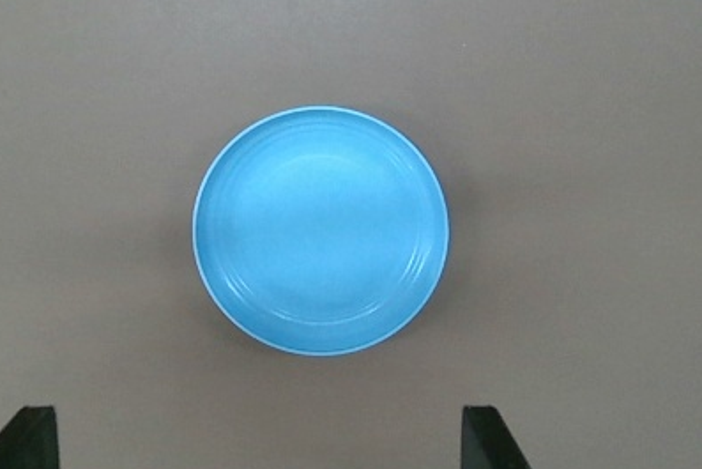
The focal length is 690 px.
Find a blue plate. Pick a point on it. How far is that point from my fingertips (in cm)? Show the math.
Where the fingertips would meet: pixel (261, 420), depth ≈ 16.4 cm
Blue plate: pixel (320, 216), depth ≈ 54.7 cm
Ahead = object depth - fingertip depth = 54.7 - 16.4 = 38.3 cm
Right of the fingertips ≈ 2.4 cm
Down from the fingertips ≈ -1.8 cm
Total distance = √(ahead² + right² + down²) = √(38.3² + 2.4² + (-1.8)²) = 38.4 cm
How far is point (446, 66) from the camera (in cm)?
53.3
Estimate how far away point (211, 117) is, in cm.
54.2
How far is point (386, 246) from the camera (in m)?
0.549
